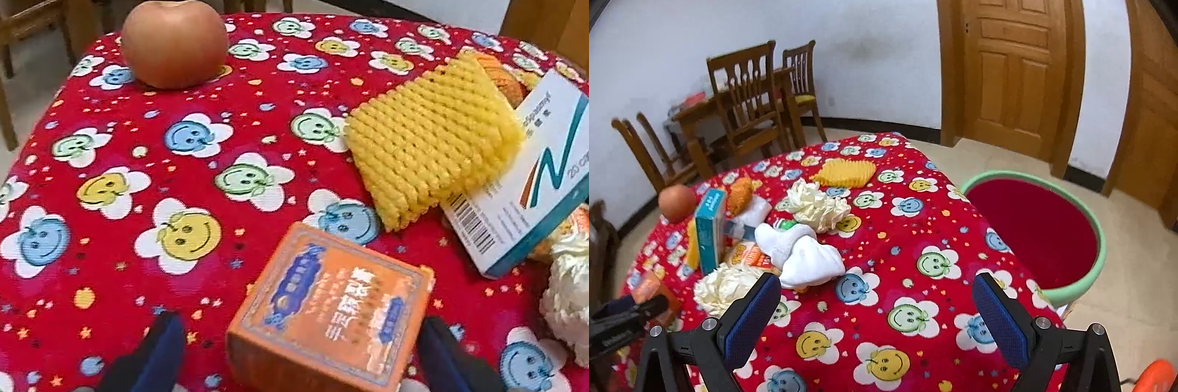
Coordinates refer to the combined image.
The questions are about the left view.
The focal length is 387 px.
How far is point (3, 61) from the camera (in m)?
1.241
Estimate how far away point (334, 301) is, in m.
0.103
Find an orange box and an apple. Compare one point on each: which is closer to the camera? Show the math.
Orange box: at (331, 326), depth ≈ 9.9 cm
Apple: at (173, 44), depth ≈ 22.0 cm
Compare the depths: 9.9 < 22.0
Answer: orange box
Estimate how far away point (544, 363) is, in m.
0.135
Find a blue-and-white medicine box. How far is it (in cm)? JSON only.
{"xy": [540, 179], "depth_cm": 13.8}
